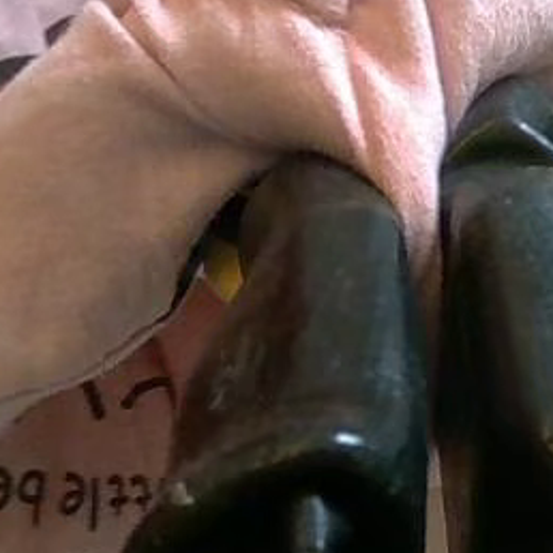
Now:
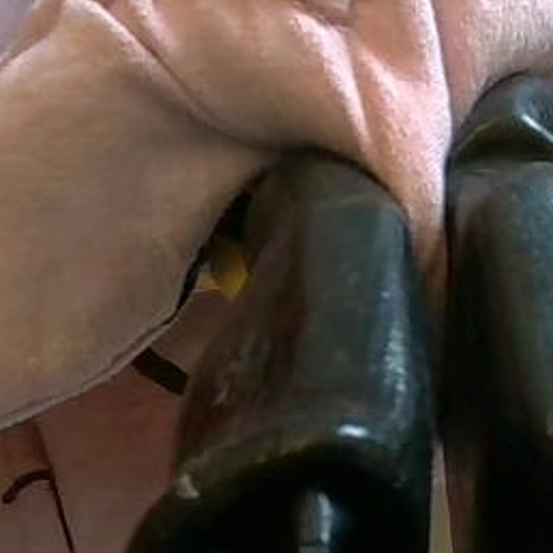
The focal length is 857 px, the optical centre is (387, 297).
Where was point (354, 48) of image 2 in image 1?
moved
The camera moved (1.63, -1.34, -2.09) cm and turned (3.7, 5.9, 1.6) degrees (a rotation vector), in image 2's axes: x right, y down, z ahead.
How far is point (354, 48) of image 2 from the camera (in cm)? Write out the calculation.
In image 1: it moved, so can't triangulate
Estimated depth ~ 8.0 cm
